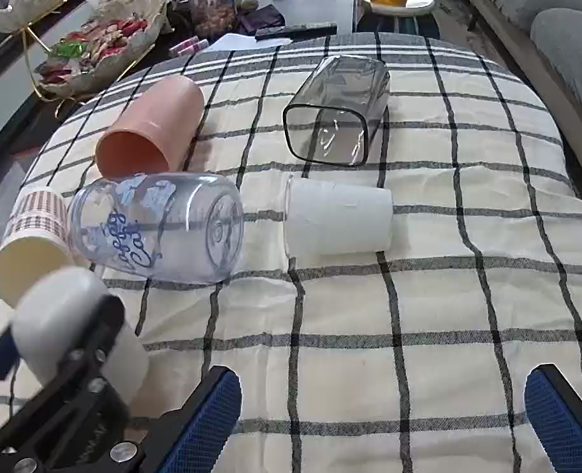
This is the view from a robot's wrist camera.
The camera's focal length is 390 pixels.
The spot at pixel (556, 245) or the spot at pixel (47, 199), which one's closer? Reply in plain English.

The spot at pixel (556, 245), it seems.

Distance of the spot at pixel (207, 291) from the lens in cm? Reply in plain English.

25.6 centimeters, roughly.

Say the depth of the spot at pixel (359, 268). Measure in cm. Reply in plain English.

24.8 centimeters, roughly.

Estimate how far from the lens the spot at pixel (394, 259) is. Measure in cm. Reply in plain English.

Looks like 24.6 centimeters.

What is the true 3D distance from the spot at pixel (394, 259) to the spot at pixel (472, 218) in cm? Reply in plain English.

Best guess: 6.9 centimeters.

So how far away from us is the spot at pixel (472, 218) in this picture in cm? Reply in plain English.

25.7 centimeters.

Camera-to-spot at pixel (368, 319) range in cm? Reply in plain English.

The camera is 22.6 centimeters from the spot at pixel (368, 319).

